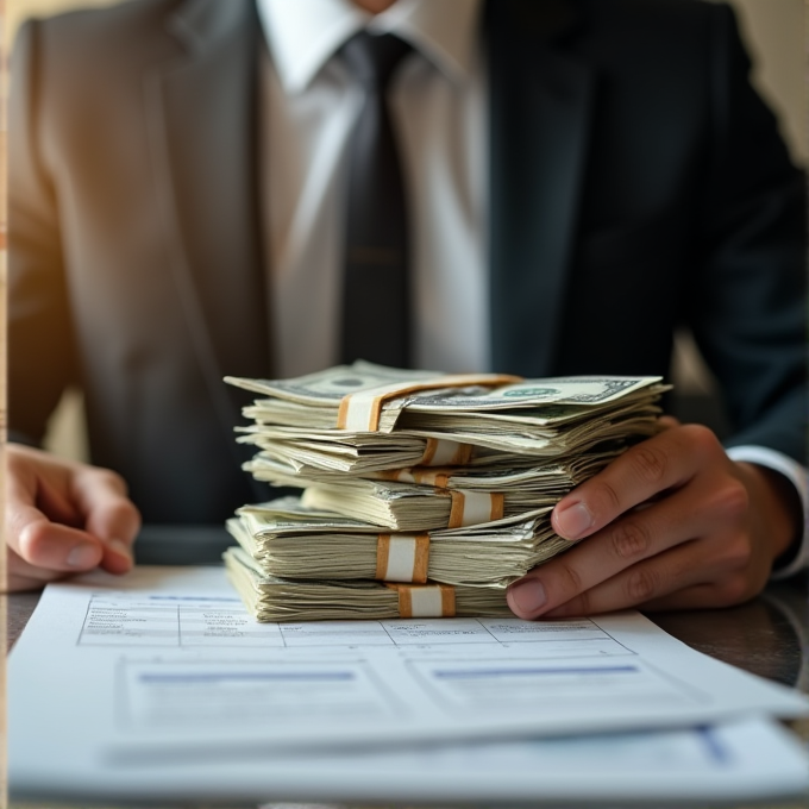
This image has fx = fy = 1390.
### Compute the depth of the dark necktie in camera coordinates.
96.3 centimeters

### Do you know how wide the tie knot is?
4.2 centimeters

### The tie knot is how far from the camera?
97.8 centimeters

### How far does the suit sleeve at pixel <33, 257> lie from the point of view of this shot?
101.0 centimeters

